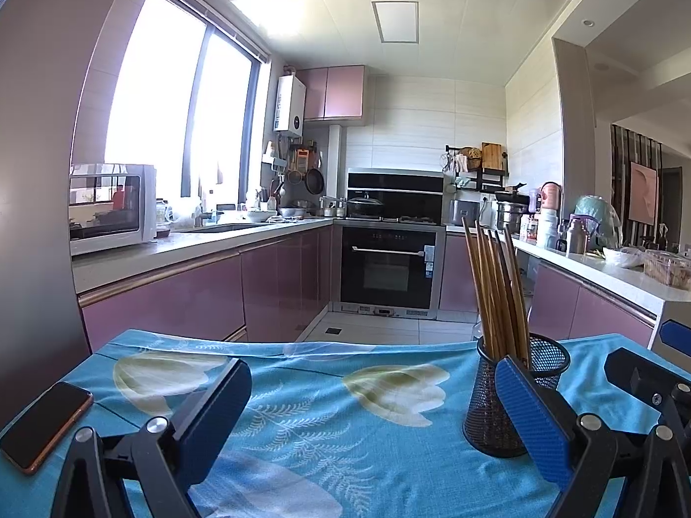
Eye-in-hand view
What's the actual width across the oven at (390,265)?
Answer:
Around 0.84 m
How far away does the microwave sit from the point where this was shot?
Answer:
Around 0.66 m
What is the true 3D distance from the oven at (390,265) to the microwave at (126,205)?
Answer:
Around 2.02 m
